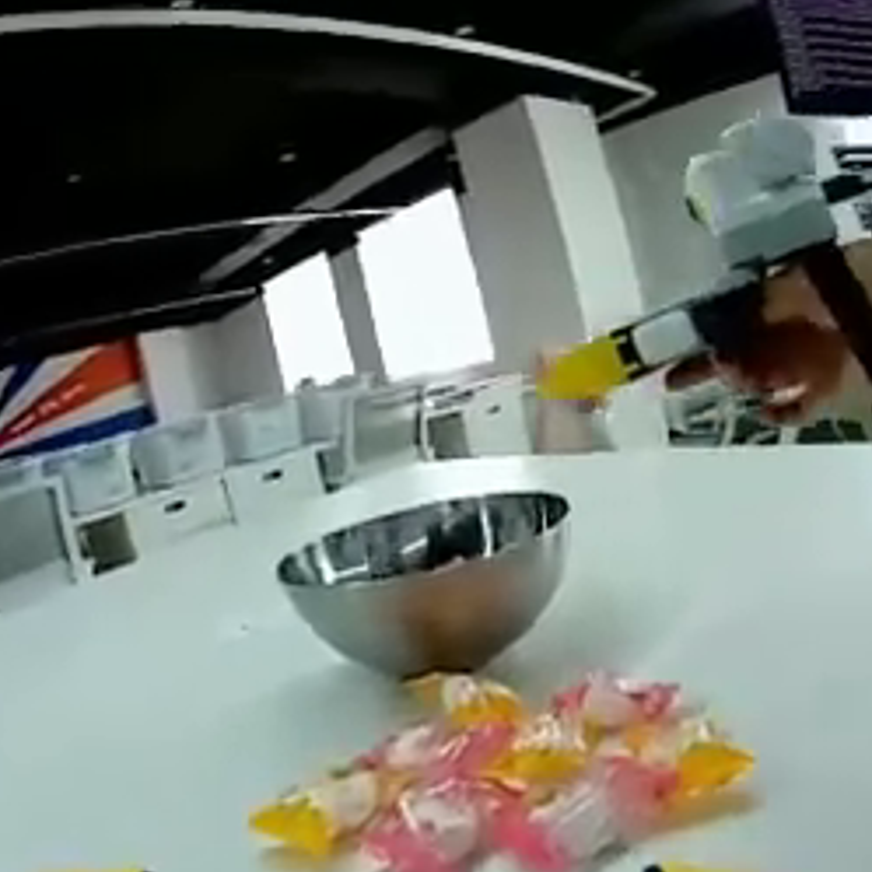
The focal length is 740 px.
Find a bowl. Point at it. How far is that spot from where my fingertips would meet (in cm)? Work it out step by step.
Where the fingertips would meet: pixel (380, 808), depth ≈ 12.4 cm
Bowl: pixel (425, 590), depth ≈ 40.0 cm
Forward = object depth - fingertip depth = 40.0 - 12.4 = 27.6 cm
Right of the fingertips ≈ 1.9 cm
Down from the fingertips ≈ -1.4 cm
Straight-line distance = √(forward² + right² + down²) = √(27.6² + 1.9² + (-1.4)²) = 27.7 cm
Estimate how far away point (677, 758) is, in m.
0.28
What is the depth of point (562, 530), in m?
0.43
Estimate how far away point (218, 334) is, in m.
6.08
